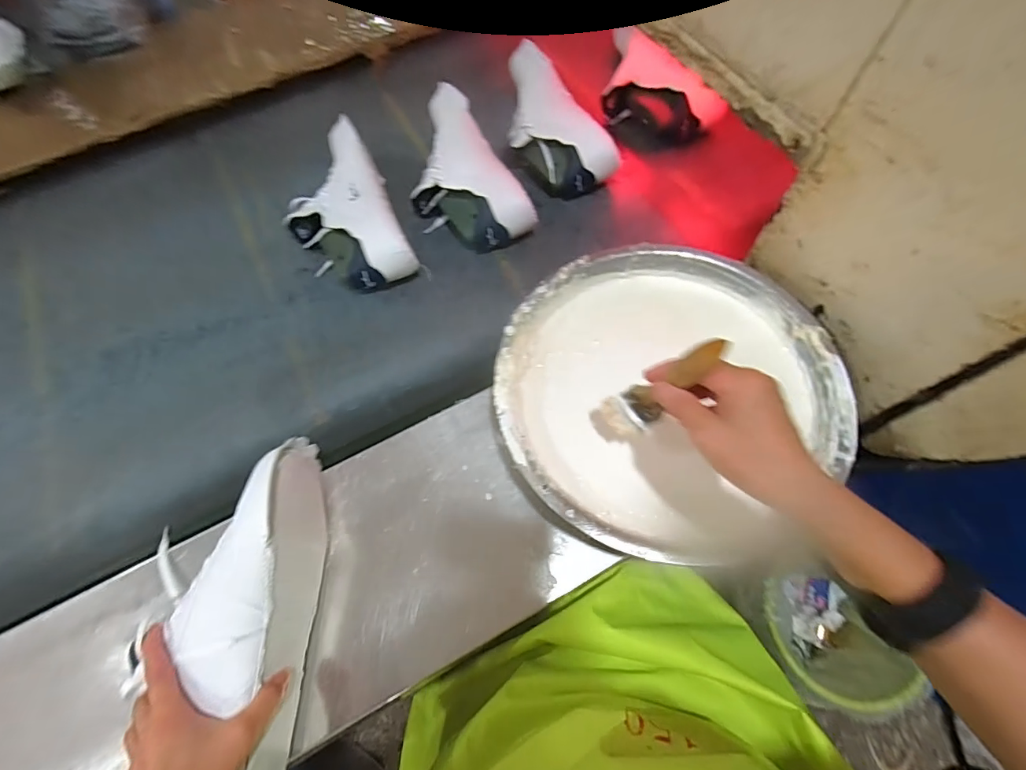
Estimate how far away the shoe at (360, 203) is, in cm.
66.0
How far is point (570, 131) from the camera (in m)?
0.67
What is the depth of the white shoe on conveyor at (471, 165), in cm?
68.9
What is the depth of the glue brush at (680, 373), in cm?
36.4
